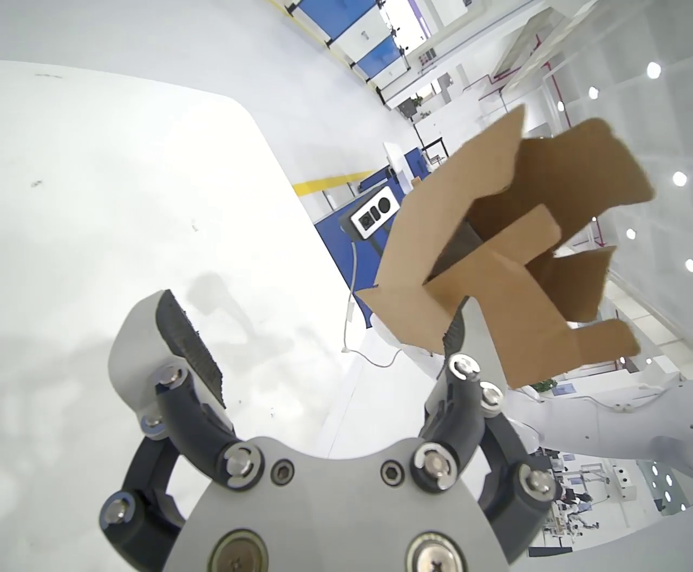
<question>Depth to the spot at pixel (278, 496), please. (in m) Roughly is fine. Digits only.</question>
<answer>0.05</answer>
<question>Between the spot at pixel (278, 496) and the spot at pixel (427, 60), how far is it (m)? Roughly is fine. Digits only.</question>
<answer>7.09</answer>
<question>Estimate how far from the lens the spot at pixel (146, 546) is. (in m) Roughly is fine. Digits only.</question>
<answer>0.05</answer>
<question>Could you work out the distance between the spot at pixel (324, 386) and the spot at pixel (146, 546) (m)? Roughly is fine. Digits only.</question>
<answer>0.42</answer>
